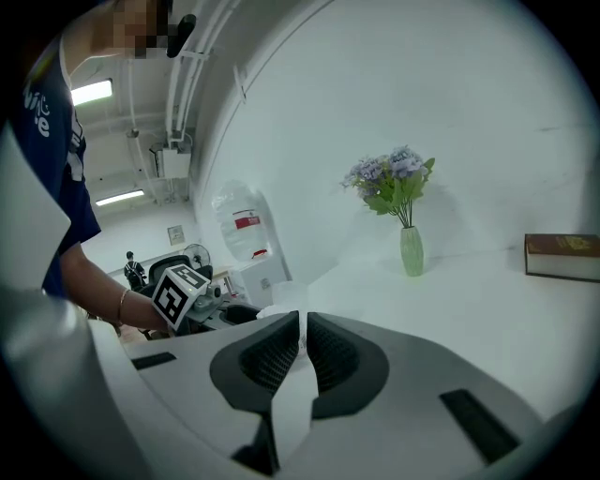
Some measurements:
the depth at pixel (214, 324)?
6.6 in
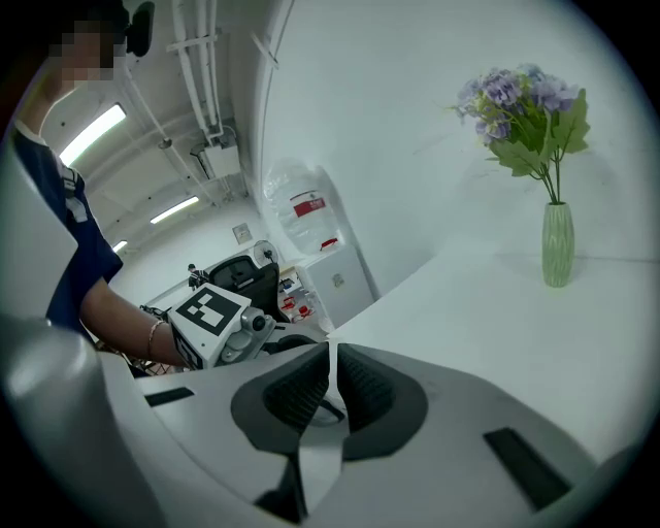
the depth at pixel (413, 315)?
10.3 in
